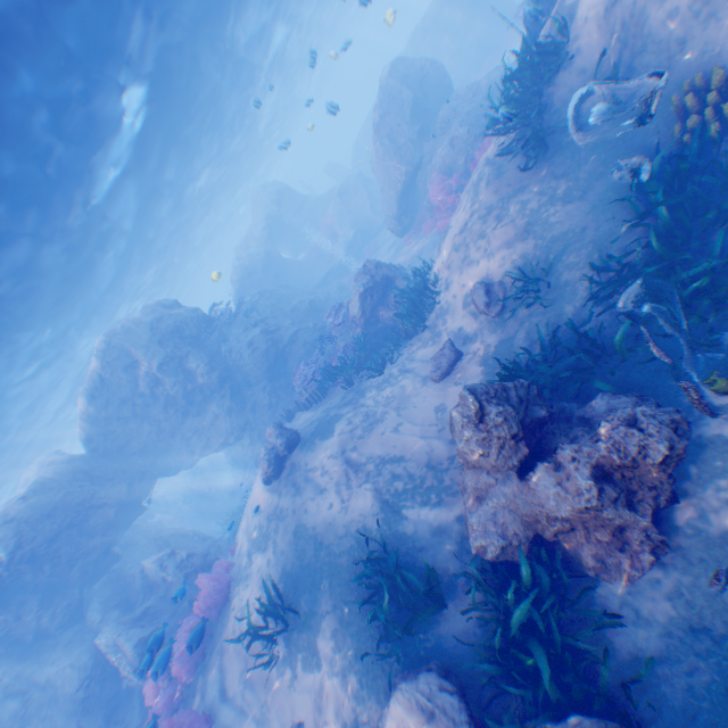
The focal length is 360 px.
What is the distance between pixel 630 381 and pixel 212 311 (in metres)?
19.3

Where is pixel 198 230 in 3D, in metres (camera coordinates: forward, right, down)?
(33.50, -15.23, -12.30)

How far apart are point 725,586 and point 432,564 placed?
4.10 metres

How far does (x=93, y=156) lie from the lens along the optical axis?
513 inches

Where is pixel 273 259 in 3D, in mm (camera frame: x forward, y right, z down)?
(28484, -7077, -8145)

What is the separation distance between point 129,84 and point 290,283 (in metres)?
16.3

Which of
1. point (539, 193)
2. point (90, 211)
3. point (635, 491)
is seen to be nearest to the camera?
point (635, 491)

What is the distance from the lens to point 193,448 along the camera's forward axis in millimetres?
18438

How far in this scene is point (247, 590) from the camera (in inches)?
378

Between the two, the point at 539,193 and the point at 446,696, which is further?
the point at 539,193

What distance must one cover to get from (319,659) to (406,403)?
601cm

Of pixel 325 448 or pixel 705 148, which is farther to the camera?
pixel 325 448

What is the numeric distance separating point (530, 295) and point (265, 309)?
50.3 ft

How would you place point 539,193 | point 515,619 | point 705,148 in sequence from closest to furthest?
point 515,619
point 705,148
point 539,193

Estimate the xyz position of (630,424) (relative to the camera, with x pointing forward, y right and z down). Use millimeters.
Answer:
(4523, 3315, 756)

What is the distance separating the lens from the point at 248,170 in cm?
3866

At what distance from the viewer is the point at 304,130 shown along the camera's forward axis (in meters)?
61.9

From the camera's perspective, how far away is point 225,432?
57.8 feet

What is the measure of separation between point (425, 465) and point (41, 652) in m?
13.9

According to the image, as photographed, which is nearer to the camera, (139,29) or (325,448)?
(325,448)

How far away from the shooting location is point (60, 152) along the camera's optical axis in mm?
11406

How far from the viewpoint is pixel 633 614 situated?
4457 mm

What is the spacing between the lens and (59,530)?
12172 mm
